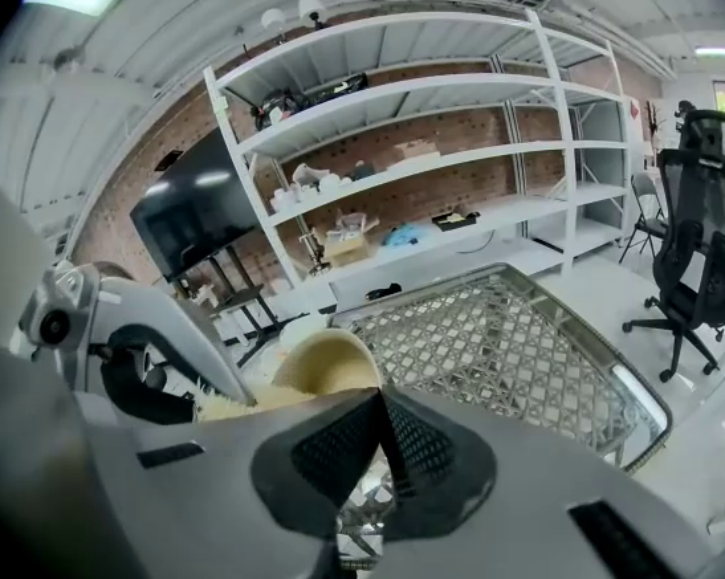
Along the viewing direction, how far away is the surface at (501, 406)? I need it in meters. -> Approx. 0.256 m
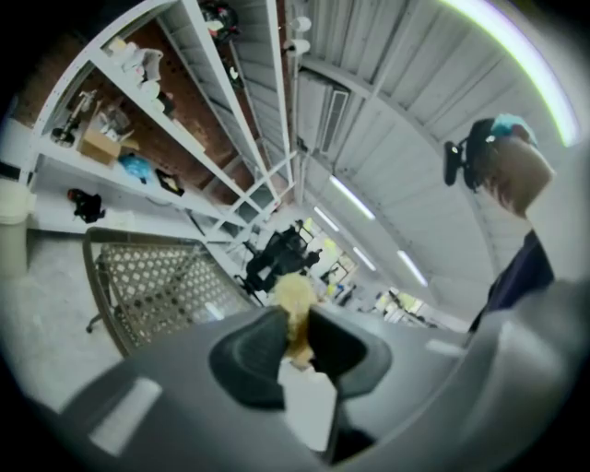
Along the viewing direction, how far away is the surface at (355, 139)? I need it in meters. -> Approx. 1.863 m
